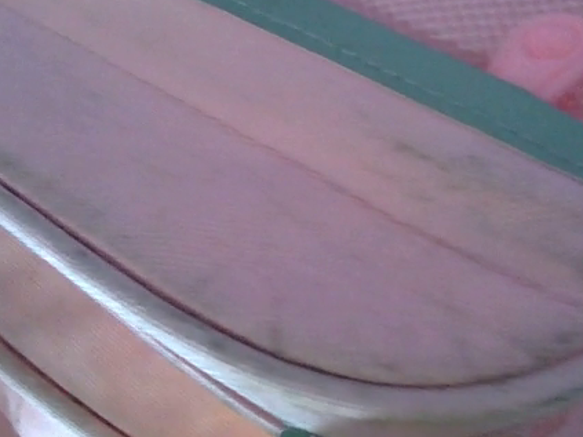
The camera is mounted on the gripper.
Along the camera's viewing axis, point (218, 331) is 76 mm out.
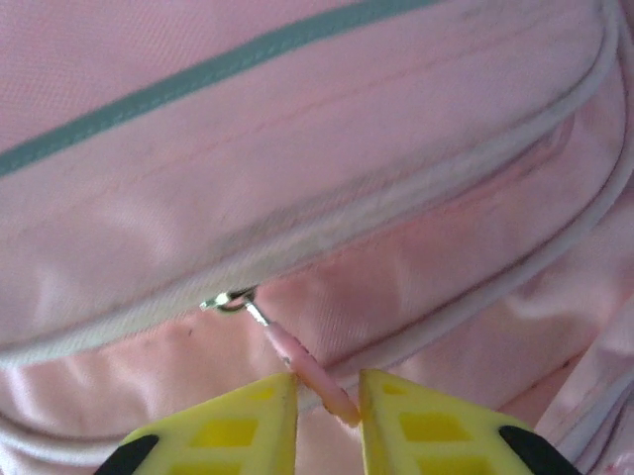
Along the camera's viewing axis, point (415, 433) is 69 mm out.
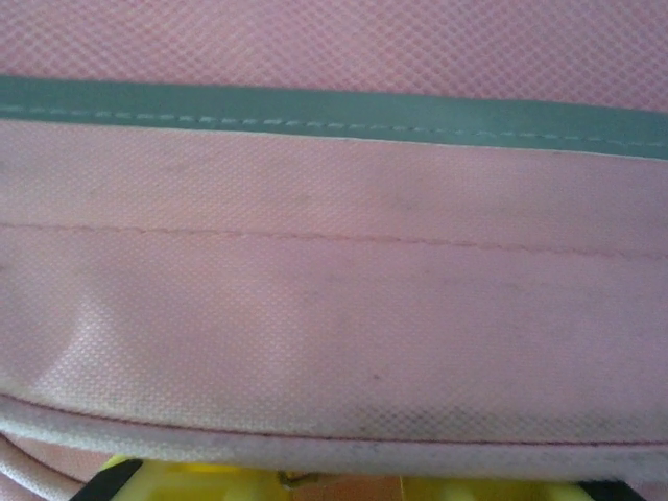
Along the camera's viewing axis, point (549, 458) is 60 mm out.
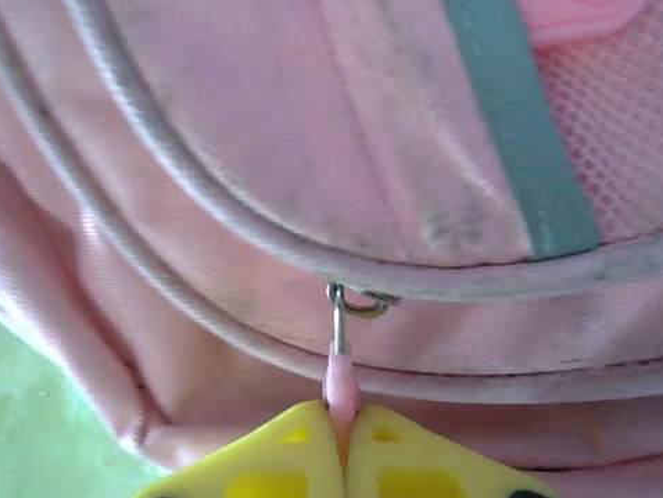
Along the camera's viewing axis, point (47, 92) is 98 mm out.
